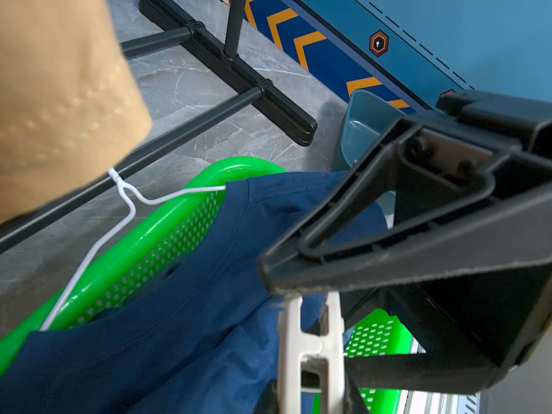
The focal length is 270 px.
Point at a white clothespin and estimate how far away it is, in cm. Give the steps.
Pixel: (291, 378)
Opposite edges: (277, 389), (345, 388)
Apparent span = √((345 − 277)² + (389 − 388)²) = 68 px
Physical span ≈ 2.0 cm
Distance from the camera = focal length × physical span ÷ apparent span = 270 × 2.0 ÷ 68 = 7.9 cm
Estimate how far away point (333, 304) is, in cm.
9.7
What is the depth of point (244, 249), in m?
0.26
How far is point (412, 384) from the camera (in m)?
0.10
